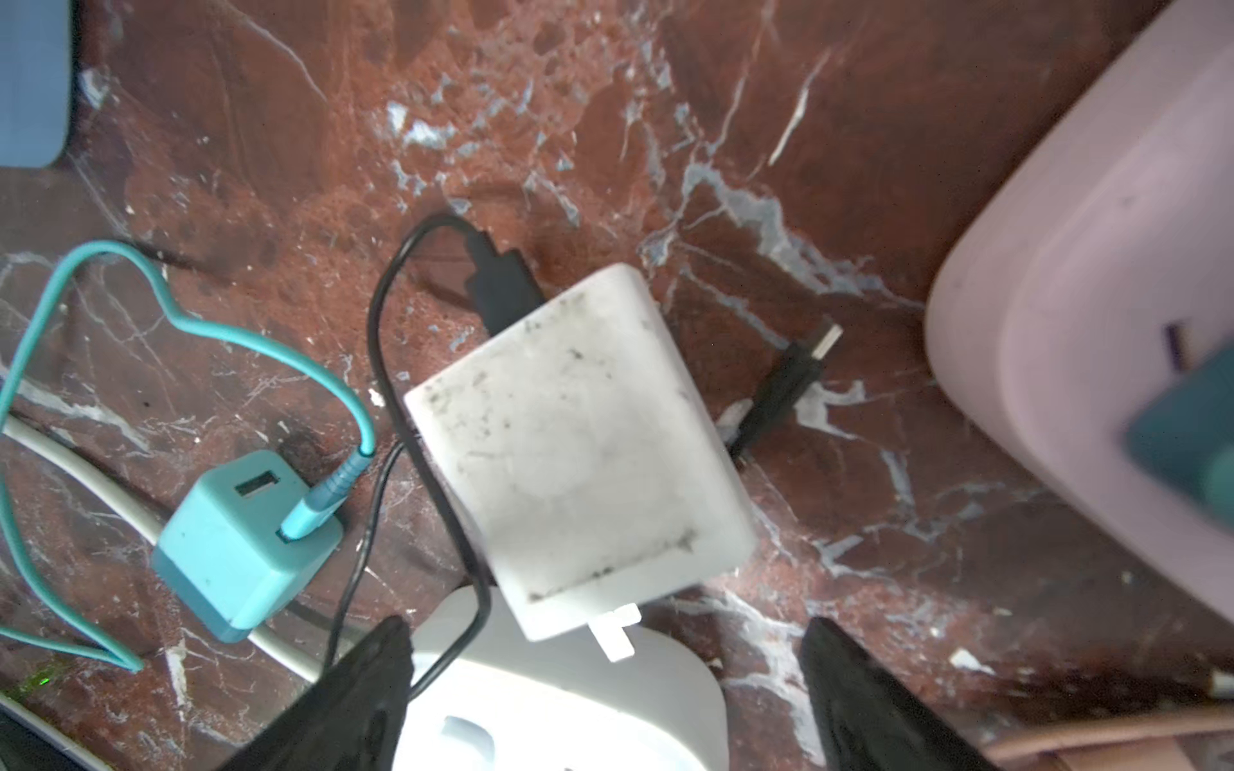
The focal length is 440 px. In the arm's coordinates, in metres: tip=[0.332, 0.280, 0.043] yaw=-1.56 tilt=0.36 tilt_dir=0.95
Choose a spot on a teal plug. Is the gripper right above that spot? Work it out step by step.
Teal plug: pixel (225, 560)
Where the gripper would land: (602, 622)
Gap right in the picture ~ -0.120 m
Gap up in the picture ~ -0.009 m, ignoring height (the point only appears above the landing spot because of the viewpoint)
Picture right, in the arm's axes = (cos(yaw), sin(yaw)) = (cos(-1.56), sin(-1.56)) = (0.011, -1.000)
Picture up, in the arm's axes = (-sin(yaw), cos(yaw)) = (1.000, 0.011)
Move = gap right * picture right + gap up * picture up = -0.120 * (0.011, -1.000) + (-0.009) * (1.000, 0.011) = (-0.010, 0.120) m
Goal = tip + move = (0.332, 0.280) + (-0.010, 0.120) = (0.322, 0.400) m
Distance to move = sqrt((-0.010)**2 + 0.120**2) = 0.120 m
Lined up (within 0.02 m)? 0.120 >= 0.02, so no
